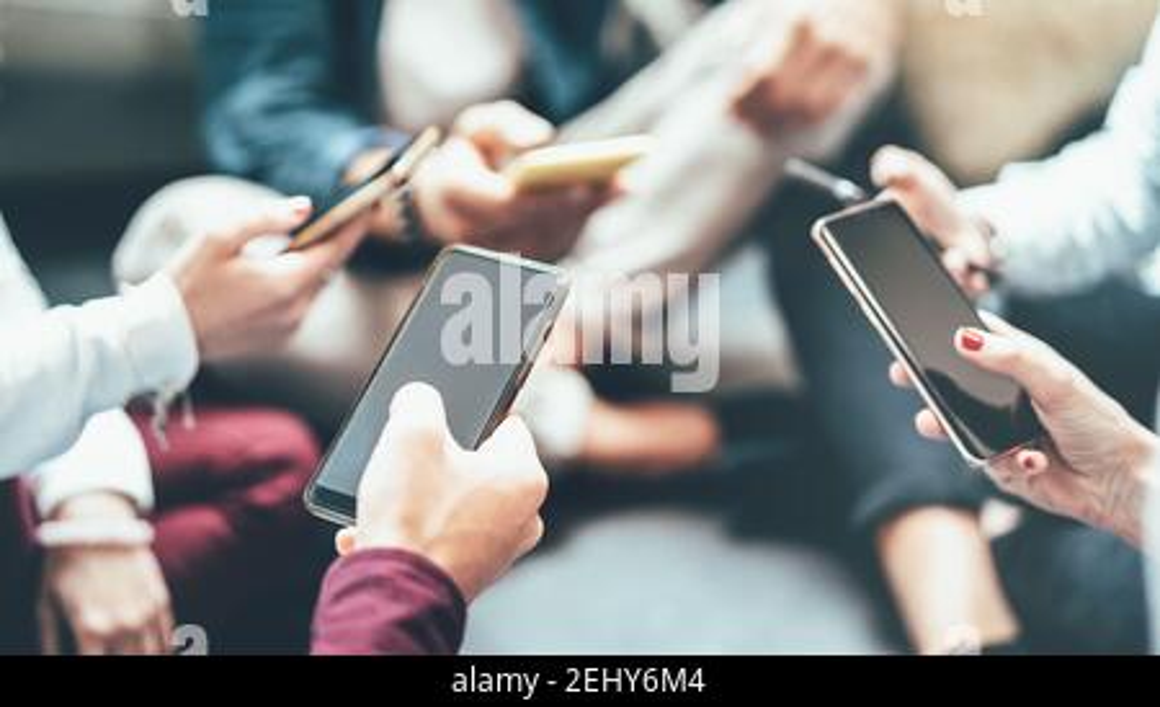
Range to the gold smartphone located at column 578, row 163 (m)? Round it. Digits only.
1.68

